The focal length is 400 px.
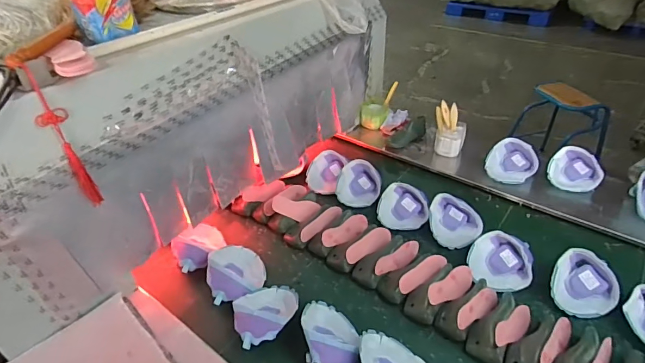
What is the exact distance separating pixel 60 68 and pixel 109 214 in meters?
0.28

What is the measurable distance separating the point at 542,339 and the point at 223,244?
721 mm

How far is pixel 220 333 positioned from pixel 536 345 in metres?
0.62

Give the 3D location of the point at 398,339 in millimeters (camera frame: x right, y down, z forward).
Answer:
(151, 315, 794)

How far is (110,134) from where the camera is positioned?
0.71 m

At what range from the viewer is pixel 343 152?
4.568ft

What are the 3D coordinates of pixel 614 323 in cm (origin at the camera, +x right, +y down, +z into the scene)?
(60.0, 29.2, 82.1)

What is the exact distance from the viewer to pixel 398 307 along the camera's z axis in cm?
85.5

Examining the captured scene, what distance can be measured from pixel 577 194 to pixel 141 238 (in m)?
1.14

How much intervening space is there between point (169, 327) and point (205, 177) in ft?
1.07

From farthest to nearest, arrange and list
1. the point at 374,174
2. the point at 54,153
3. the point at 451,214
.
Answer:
1. the point at 374,174
2. the point at 451,214
3. the point at 54,153

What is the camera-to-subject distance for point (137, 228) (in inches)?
32.47

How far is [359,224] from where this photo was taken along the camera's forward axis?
1.02 meters

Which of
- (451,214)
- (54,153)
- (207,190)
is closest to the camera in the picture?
(54,153)

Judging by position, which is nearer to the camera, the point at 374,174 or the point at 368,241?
the point at 368,241

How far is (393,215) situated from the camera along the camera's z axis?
105.8 centimetres

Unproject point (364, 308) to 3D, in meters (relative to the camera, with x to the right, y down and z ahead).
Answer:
(0.090, 0.273, 0.854)

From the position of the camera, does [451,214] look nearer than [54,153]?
No

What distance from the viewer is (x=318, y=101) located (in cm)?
119.4

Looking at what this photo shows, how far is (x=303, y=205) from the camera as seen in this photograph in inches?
41.02

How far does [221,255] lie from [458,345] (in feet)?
1.77

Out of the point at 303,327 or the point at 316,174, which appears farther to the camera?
the point at 316,174

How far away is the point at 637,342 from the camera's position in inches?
30.78
